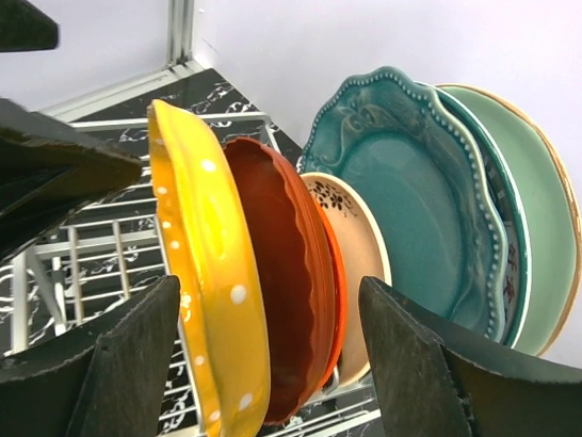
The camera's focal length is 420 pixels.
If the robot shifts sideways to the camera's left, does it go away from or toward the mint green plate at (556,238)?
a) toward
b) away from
b
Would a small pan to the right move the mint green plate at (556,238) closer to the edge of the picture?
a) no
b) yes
a
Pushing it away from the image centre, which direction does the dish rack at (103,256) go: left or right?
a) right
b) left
b
